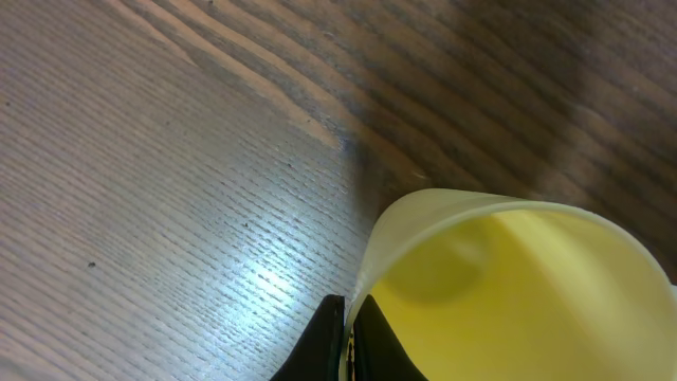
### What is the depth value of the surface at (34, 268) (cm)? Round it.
The z-distance from the camera to the surface at (34, 268) is 17 centimetres.

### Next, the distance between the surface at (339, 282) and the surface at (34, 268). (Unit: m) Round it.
The real-world distance between the surface at (339, 282) and the surface at (34, 268) is approximately 0.16 metres.

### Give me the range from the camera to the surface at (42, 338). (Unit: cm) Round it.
The surface at (42, 338) lies at roughly 18 centimetres from the camera.

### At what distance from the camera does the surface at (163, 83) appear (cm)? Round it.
The distance from the camera to the surface at (163, 83) is 16 centimetres.

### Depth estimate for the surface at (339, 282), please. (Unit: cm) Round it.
The surface at (339, 282) has a depth from the camera of 17 centimetres.

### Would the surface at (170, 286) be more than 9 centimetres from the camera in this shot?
Yes.

